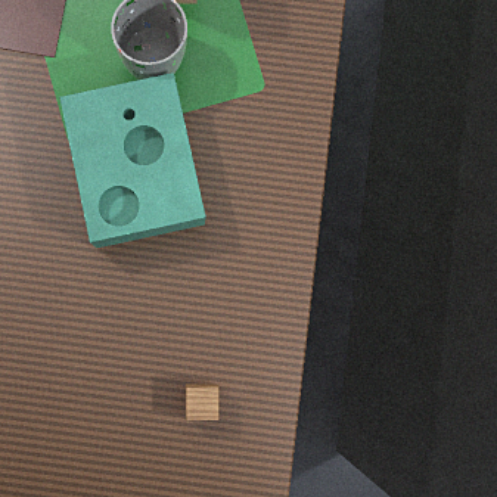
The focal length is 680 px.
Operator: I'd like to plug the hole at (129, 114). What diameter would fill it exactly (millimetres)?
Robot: 12 mm
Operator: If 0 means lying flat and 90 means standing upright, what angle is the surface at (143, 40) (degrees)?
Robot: 1°
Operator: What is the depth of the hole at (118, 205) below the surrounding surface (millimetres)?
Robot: 13 mm
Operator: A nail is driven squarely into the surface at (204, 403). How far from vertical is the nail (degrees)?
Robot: 0°
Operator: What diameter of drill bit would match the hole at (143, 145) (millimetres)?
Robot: 40 mm
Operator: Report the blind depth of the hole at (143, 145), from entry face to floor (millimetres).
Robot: 17 mm
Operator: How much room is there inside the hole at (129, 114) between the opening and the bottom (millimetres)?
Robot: 19 mm
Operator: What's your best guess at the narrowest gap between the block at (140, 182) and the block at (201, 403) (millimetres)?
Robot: 158 mm
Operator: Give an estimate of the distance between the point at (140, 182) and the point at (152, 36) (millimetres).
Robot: 175 mm
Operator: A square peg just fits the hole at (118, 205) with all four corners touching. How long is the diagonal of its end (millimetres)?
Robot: 40 mm
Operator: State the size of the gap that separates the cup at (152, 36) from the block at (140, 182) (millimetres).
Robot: 5 mm
